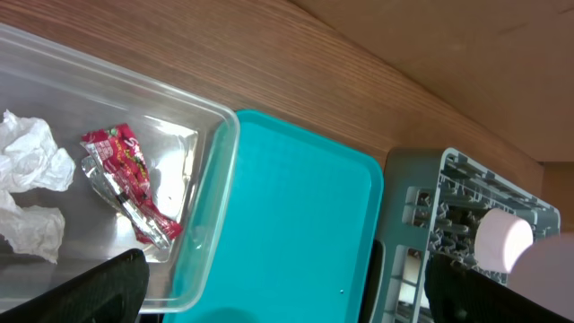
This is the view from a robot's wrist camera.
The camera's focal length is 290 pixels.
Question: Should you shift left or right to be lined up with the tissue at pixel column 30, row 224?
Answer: left

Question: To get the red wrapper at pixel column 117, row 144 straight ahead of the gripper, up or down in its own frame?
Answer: down

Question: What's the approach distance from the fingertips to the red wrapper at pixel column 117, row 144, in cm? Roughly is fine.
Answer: 20

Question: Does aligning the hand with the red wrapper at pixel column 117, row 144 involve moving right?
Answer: no

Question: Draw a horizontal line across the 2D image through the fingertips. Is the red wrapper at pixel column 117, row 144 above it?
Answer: yes

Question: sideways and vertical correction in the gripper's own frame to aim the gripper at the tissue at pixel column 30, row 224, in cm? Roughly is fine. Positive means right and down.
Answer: -23, 10

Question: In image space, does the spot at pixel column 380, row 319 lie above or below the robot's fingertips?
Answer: below

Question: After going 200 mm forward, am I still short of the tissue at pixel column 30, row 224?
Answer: no

